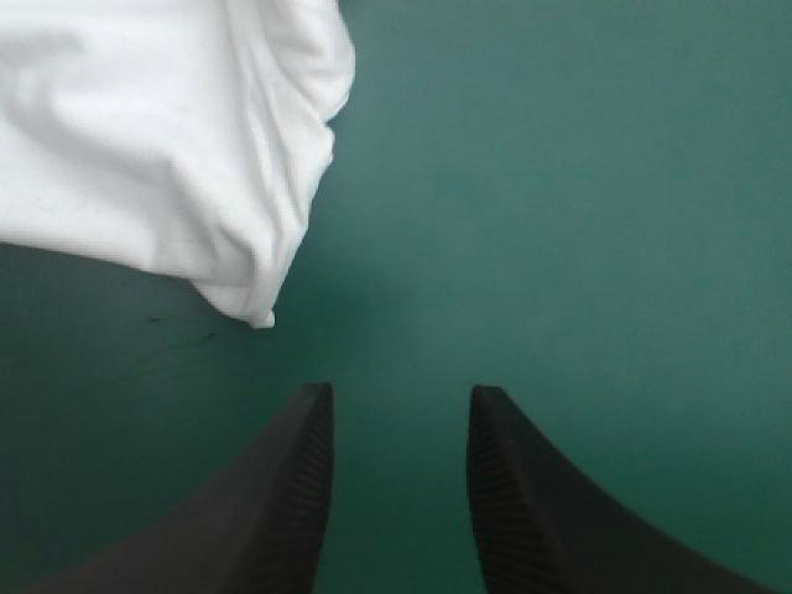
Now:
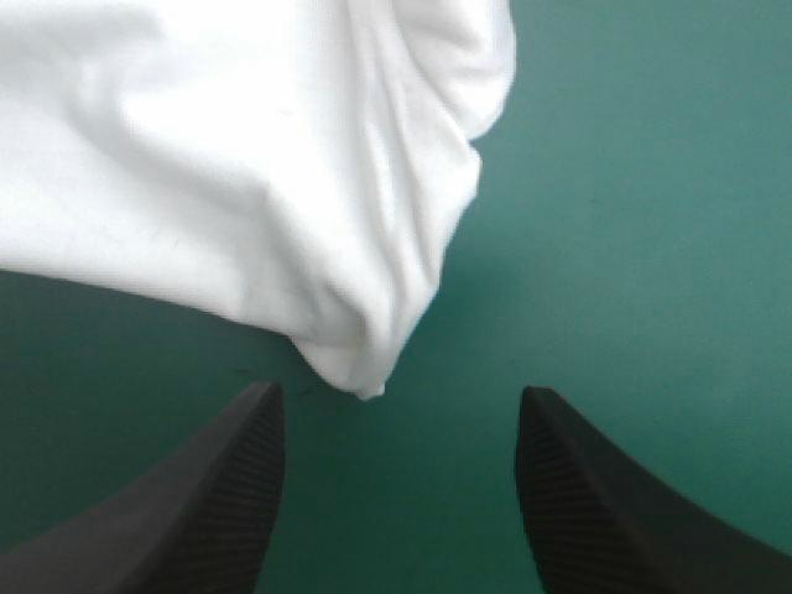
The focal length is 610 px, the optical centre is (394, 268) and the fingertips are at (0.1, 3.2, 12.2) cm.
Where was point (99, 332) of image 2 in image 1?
[32, 289]
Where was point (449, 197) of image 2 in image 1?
[311, 160]
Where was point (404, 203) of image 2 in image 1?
[278, 166]
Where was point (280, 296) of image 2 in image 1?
[185, 246]
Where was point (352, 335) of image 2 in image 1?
[244, 273]
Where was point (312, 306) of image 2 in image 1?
[211, 250]
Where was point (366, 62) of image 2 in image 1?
[245, 69]
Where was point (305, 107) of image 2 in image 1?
[199, 104]
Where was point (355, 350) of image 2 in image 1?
[248, 285]
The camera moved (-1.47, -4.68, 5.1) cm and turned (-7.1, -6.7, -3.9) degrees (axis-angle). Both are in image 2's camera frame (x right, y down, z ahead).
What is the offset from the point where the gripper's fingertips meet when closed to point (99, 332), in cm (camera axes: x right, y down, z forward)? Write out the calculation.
In image 1: (32, 289)
Lens distortion: small
Without the rotation = (32, 289) rotated by (7.1, 6.7, 3.9) degrees = (123, 193)
Shift in y = 193 - 332 = -139 px
Pixels from centre = 193 - 268 = -75 px
Depth = (focal length * move down - pixels from centre * move ahead) / shift = (610 * (-4.68) - (-75) * 5.1) / (-139) = (-2854.8 - (-382.5)) / (-139) = -2472.3 / (-139) = 17.8 cm
Right of the camera = (x - centre x) * depth / focal length = (99 - 394) * 17.8 / 610 = -8.6 cm
Down from the camera = (y - centre y) * depth / focal length = (332 - 268) * 17.8 / 610 = 1.9 cm
From the fingertips = (right, down, depth) - fingertips = (-8.6, 1.9, 17.8) - (0.1, 3.2, 12.2) = (-8.7, -1.3, 5.6) cm
Would closing now pinch that exact spot? no
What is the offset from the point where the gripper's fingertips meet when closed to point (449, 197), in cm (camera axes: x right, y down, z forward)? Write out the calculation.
In image 1: (311, 160)
Lens distortion: small
Without the rotation = (311, 160) rotated by (7.1, 6.7, 3.9) degrees = (392, 78)
Shift in y = 78 - 197 = -119 px
Pixels from centre = 78 - 268 = -190 px
Depth = (focal length * move down - pixels from centre * move ahead) / shift = (610 * (-4.68) - (-190) * 5.1) / (-119) = (-2854.8 - (-969)) / (-119) = -1885.8 / (-119) = 15.8 cm
Right of the camera = (x - centre x) * depth / focal length = (449 - 394) * 15.8 / 610 = 1.4 cm
Down from the camera = (y - centre y) * depth / focal length = (197 - 268) * 15.8 / 610 = -1.8 cm
From the fingertips = (right, down, depth) - fingertips = (1.4, -1.8, 15.8) - (0.1, 3.2, 12.2) = (1.3, -5.0, 3.6) cm
Would closing now pinch that exact spot? no
